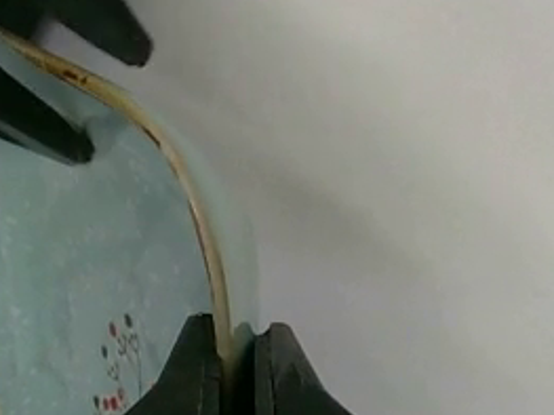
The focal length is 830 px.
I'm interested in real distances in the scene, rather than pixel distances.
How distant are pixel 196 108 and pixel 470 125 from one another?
13.9 cm

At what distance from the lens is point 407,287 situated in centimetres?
36.9

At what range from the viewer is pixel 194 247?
0.492ft

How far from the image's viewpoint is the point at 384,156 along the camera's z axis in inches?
15.05

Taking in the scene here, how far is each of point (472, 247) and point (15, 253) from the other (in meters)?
0.224

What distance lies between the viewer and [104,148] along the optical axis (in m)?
0.165

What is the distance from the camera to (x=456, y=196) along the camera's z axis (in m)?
0.367

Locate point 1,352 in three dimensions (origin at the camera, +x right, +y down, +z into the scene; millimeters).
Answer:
(-69, 36, 204)

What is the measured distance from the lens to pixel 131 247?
0.164m

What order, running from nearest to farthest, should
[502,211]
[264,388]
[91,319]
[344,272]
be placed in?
1. [264,388]
2. [91,319]
3. [502,211]
4. [344,272]

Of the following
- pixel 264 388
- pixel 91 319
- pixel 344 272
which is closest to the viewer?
pixel 264 388

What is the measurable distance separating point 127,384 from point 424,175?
8.92 inches

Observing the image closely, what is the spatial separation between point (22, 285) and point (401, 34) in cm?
24.9

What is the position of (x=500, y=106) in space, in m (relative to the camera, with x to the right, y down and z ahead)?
(0.097, -0.044, 0.366)

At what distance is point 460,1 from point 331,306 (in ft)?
0.494

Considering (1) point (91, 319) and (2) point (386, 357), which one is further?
(2) point (386, 357)

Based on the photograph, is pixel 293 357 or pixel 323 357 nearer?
pixel 293 357

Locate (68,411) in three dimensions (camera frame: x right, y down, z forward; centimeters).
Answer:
(-5.0, 4.9, 19.5)

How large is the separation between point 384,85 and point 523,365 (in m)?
0.139

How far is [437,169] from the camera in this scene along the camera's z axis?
0.372 meters

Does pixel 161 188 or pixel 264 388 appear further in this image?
pixel 161 188

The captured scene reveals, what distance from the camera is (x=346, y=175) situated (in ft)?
1.273

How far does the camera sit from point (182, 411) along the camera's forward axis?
0.101 meters
